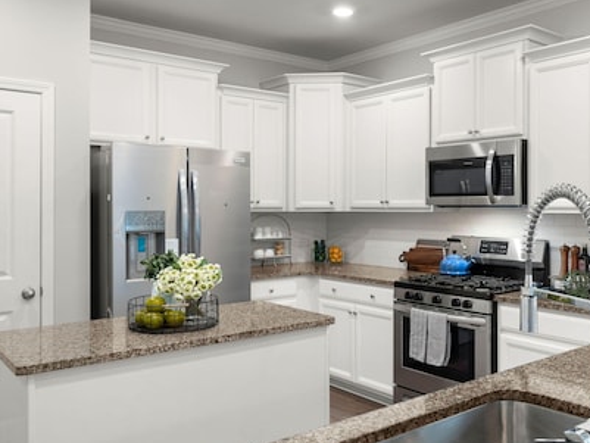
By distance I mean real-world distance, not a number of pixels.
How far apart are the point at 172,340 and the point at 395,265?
3.01m

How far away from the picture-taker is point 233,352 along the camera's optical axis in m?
2.34

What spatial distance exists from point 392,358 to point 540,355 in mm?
1131

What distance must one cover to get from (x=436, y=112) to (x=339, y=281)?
1.45 meters

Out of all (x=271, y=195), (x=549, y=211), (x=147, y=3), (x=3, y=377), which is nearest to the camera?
(x=3, y=377)

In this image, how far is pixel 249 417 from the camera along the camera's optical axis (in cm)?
239

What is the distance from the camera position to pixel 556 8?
372 cm

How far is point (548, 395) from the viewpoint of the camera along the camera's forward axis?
1.45m

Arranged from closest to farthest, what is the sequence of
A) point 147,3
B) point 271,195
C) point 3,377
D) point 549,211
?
point 3,377, point 549,211, point 147,3, point 271,195

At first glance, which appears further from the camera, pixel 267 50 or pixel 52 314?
pixel 267 50

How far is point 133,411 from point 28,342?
0.45m

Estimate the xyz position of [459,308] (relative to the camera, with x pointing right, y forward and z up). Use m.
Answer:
(0.99, 3.50, -0.52)

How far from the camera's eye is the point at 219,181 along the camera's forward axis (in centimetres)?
403

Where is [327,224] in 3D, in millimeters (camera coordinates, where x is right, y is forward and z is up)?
(311, 5609, -27)

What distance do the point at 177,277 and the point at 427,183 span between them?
2255mm

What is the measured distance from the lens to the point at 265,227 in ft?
17.1

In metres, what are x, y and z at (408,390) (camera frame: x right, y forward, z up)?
(0.75, 3.87, -1.11)

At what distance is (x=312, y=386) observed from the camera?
2556mm

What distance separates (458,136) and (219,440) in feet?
8.30

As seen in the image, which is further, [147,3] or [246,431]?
[147,3]

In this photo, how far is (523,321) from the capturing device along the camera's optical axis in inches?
49.7

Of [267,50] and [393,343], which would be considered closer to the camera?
[393,343]

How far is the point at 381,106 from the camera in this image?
180 inches
